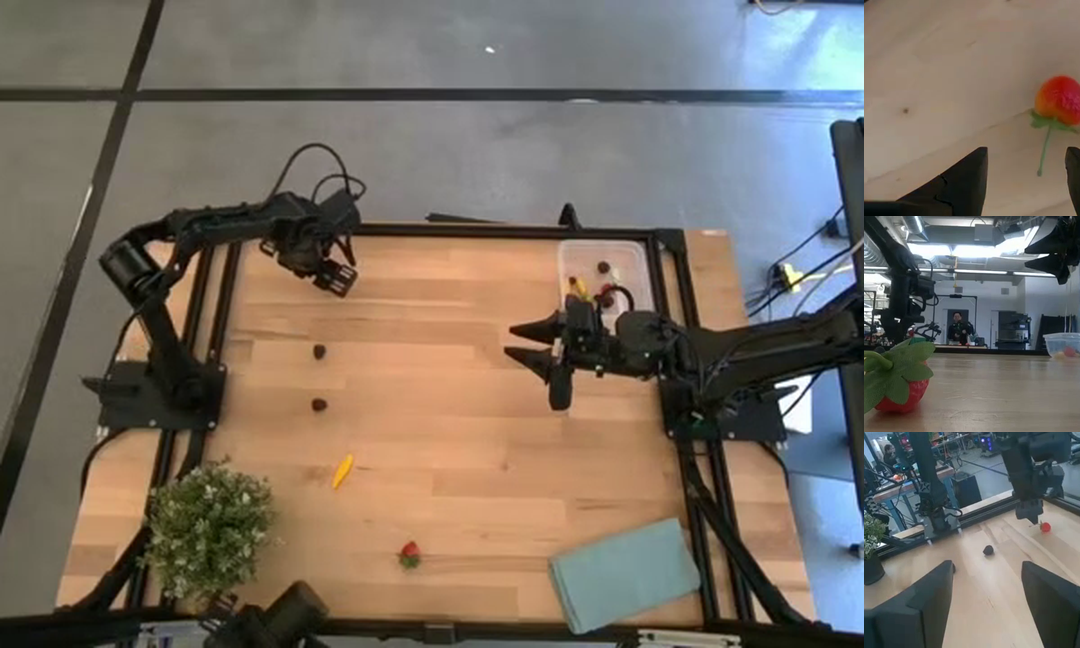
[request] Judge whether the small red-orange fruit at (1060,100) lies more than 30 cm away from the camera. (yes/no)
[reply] No
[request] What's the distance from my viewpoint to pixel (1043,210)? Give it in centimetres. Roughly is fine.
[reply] Pixel (1043,210) sits 14 cm from the camera.
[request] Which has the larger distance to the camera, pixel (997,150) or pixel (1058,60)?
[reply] Of pixel (997,150) and pixel (1058,60), the more remote from the camera is pixel (997,150).
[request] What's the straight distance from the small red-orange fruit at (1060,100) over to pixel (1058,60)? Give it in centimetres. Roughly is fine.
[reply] The segment joining the small red-orange fruit at (1060,100) and pixel (1058,60) has a length of 2 cm.
